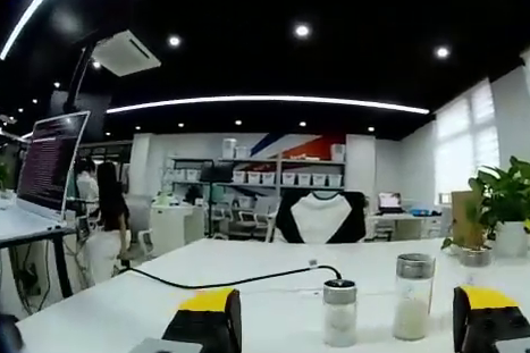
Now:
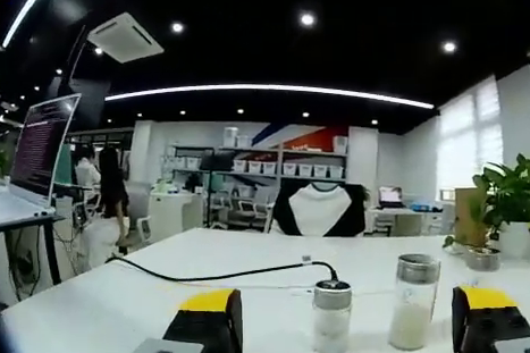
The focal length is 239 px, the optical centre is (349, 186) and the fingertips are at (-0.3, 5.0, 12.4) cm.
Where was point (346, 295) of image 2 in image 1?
[352, 292]
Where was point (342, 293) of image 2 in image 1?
[348, 290]
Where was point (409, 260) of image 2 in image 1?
[407, 259]
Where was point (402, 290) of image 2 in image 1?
[402, 287]
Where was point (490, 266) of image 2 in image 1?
[482, 261]
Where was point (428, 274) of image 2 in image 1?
[424, 269]
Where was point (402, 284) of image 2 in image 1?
[401, 281]
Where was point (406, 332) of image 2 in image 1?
[408, 324]
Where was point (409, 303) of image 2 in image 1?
[409, 298]
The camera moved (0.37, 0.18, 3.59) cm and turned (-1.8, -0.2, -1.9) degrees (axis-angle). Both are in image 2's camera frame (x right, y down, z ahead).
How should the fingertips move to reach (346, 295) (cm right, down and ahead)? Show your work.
Same point in image 1: (352, 292)
Lens distortion: small
With the camera's turn undone = (352, 292) rotated by (1.8, 0.2, 1.9) degrees = (349, 283)
Parallax in y = 283 − 295 = -12 px
Pixels from centre = 283 − 186 = 97 px
Depth = (focal length × move down − pixels from centre × move ahead) ÷ parallax = (239 × 0.18 − 97 × 3.59) ÷ (-12) = (43.02 − 348.23) ÷ (-12) = -305.21 ÷ (-12) = 25.4 cm
Right of the camera ≈ -0.3 cm
Down from the camera ≈ 12.6 cm
Offset = (right, down, depth) − fingertips = (-0.3, 12.6, 25.4) − (-0.3, 5.0, 12.4) = (0.0, 7.6, 13.0) cm
Between the fingers? no
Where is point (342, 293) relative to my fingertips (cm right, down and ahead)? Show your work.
Same point in image 1: (348, 290)
Lens distortion: small
With the camera's turn undone = (348, 290) rotated by (1.8, 0.2, 1.9) degrees = (346, 281)
Parallax in y = 281 − 293 = -12 px
Pixels from centre = 281 − 186 = 95 px
Depth = (focal length × move down − pixels from centre × move ahead) ÷ parallax = (239 × 0.18 − 95 × 3.59) ÷ (-12) = (43.02 − 341.05) ÷ (-12) = -298.03 ÷ (-12) = 24.8 cm
Right of the camera ≈ -0.7 cm
Down from the camera ≈ 12.0 cm
Offset = (right, down, depth) − fingertips = (-0.7, 12.0, 24.8) − (-0.3, 5.0, 12.4) = (-0.4, 7.0, 12.4) cm
Between the fingers? no
